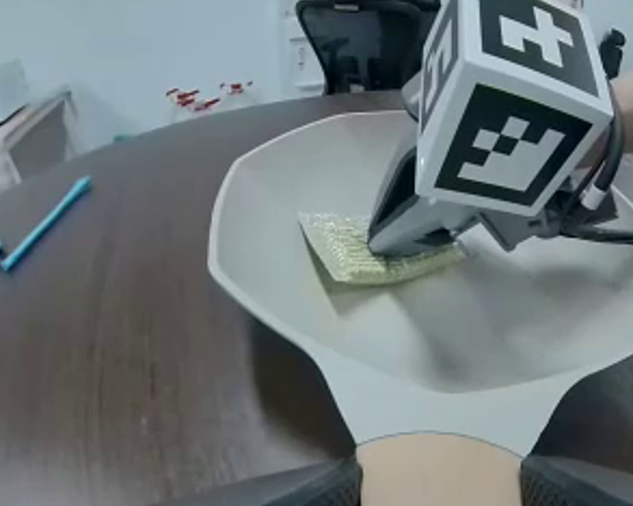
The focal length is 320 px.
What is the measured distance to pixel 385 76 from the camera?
5.061 ft

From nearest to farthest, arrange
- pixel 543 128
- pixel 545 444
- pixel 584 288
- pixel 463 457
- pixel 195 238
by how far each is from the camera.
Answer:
pixel 463 457 < pixel 543 128 < pixel 545 444 < pixel 584 288 < pixel 195 238

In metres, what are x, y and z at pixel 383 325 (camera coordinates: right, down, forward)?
(0.048, 0.053, 0.236)

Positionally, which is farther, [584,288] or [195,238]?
[195,238]

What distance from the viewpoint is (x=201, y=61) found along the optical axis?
7.211 feet

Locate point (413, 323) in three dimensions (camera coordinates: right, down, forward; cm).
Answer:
(7.1, 5.2, 23.4)

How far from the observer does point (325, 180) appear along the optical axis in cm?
30.9

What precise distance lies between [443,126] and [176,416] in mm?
232

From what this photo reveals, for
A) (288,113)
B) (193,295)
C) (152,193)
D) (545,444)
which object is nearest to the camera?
(545,444)

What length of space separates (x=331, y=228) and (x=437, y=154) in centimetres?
16.1

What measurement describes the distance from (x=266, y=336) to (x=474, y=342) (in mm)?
155

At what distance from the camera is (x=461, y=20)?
0.098 m

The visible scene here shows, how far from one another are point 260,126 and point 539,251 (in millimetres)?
498

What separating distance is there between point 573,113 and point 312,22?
63.90 inches

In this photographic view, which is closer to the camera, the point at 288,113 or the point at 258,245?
the point at 258,245

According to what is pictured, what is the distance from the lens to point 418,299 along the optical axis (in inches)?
9.83

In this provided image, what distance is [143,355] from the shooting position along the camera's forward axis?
0.256 meters

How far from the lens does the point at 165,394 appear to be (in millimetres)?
227

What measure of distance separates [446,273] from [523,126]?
0.594ft

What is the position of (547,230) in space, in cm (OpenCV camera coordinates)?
(12.6, -1.7, 15.2)

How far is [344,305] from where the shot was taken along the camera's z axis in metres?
0.253

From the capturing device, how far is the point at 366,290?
0.860ft

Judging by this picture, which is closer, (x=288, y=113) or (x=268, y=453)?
(x=268, y=453)
